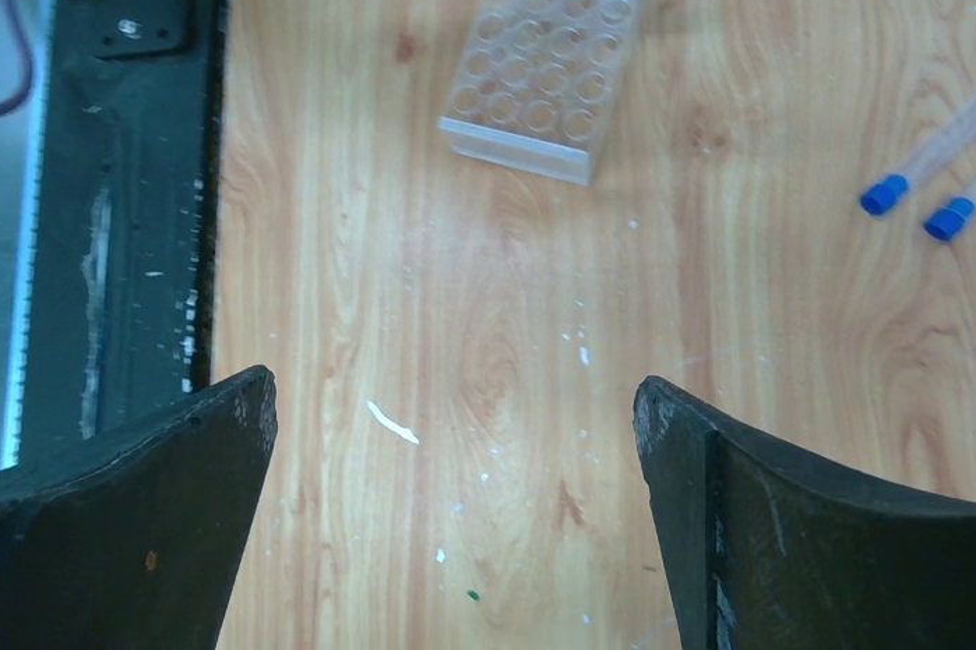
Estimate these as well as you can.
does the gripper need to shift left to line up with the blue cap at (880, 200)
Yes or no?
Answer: no
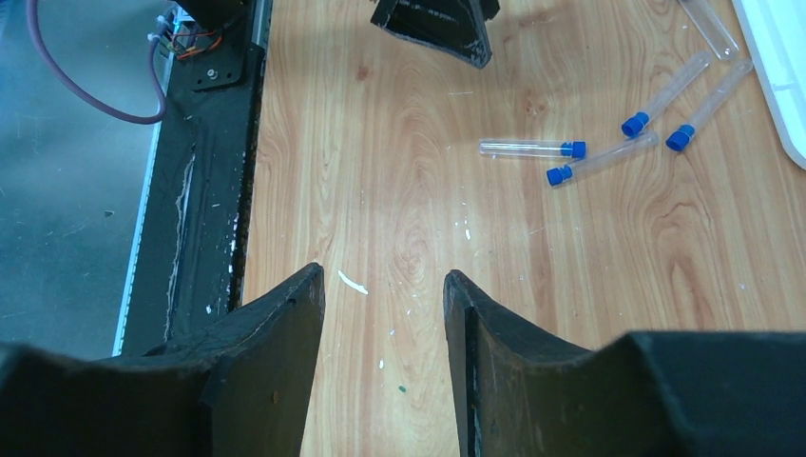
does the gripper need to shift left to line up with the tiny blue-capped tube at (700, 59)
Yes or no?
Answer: no
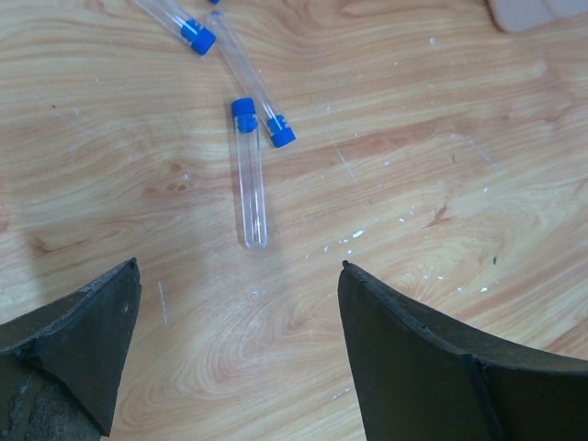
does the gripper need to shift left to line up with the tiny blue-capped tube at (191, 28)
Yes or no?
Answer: yes
